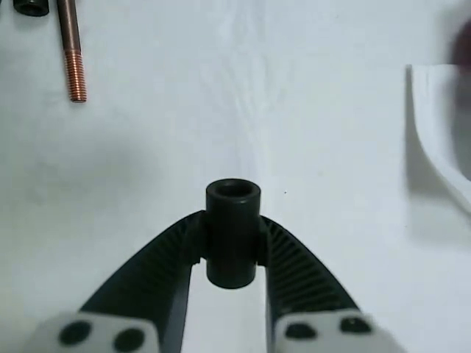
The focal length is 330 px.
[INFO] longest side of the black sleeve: 4.4 cm
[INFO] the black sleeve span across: 2.0 cm
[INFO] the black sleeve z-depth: 12.0 cm
